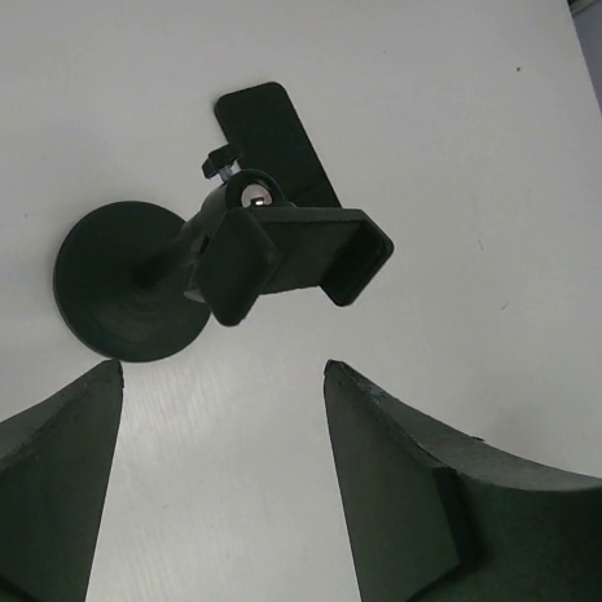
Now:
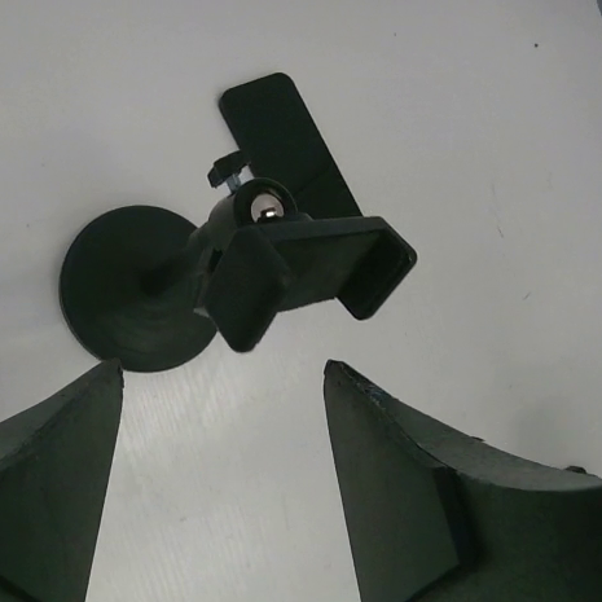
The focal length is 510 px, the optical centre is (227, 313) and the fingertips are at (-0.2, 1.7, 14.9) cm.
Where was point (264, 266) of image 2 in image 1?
[249, 243]
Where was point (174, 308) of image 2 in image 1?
[165, 299]
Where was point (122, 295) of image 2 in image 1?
[114, 287]
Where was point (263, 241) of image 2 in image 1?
[251, 221]
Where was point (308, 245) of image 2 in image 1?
[293, 228]
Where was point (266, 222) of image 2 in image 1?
[254, 207]
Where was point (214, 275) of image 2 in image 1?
[204, 255]
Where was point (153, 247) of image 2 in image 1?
[145, 242]
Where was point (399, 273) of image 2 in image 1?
[376, 263]
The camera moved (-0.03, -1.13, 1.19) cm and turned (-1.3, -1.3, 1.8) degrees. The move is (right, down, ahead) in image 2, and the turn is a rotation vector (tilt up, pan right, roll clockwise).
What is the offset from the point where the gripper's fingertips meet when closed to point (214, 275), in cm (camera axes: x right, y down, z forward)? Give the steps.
Same point in image 1: (204, 255)
Lens distortion: small
Without the rotation = (204, 255) rotated by (1.3, 1.3, -1.8) degrees = (214, 244)
Shift in y = 244 - 275 = -31 px
Pixels from centre = 244 - 313 = -69 px
Depth = (focal length × move down - pixels from centre × move ahead) / shift = (510 × (-1.13) - (-69) × 1.19) / (-31) = (-576.3 - (-82.11)) / (-31) = -494.19 / (-31) = 15.9 cm
Right of the camera = (x - centre x) × depth / focal length = (214 - 227) × 15.9 / 510 = -0.4 cm
Down from the camera = (y - centre y) × depth / focal length = (275 - 313) × 15.9 / 510 = -1.2 cm
Offset = (right, down, depth) - fingertips = (-0.4, -1.2, 15.9) - (-0.2, 1.7, 14.9) = (-0.2, -2.9, 1.0) cm
Between the fingers? no
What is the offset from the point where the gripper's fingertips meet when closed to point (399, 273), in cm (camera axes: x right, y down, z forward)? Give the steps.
Same point in image 1: (376, 263)
Lens distortion: small
Without the rotation = (376, 263) rotated by (1.3, 1.3, -1.8) degrees = (387, 246)
Shift in y = 246 - 273 = -27 px
Pixels from centre = 246 - 313 = -67 px
Depth = (focal length × move down - pixels from centre × move ahead) / shift = (510 × (-1.13) - (-67) × 1.19) / (-27) = (-576.3 - (-79.73)) / (-27) = -496.57 / (-27) = 18.4 cm
Right of the camera = (x - centre x) × depth / focal length = (399 - 227) × 18.4 / 510 = 6.2 cm
Down from the camera = (y - centre y) × depth / focal length = (273 - 313) × 18.4 / 510 = -1.4 cm
Offset = (right, down, depth) - fingertips = (6.2, -1.4, 18.4) - (-0.2, 1.7, 14.9) = (6.4, -3.1, 3.5) cm
Between the fingers? no
